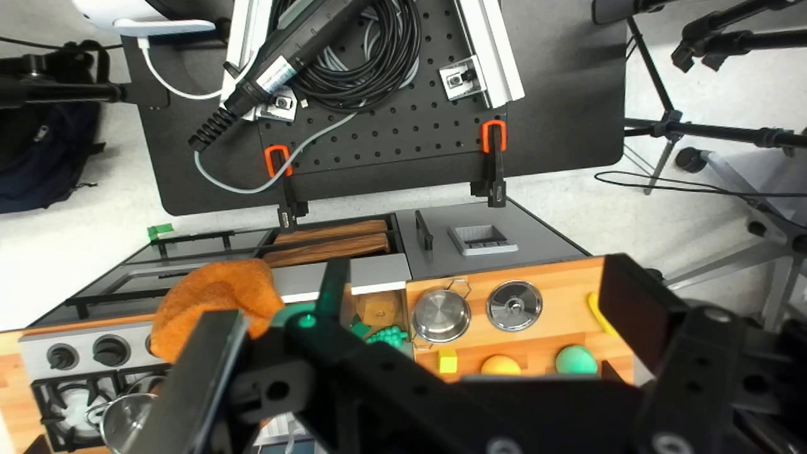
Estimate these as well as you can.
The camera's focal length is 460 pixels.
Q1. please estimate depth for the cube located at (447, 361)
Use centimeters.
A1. About 80.3 centimeters.

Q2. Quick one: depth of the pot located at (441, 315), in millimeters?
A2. It's about 793 millimeters away.

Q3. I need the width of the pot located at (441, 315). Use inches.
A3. Around 3.9 inches across.

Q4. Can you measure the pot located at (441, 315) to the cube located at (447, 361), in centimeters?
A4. Looks like 8.3 centimeters.

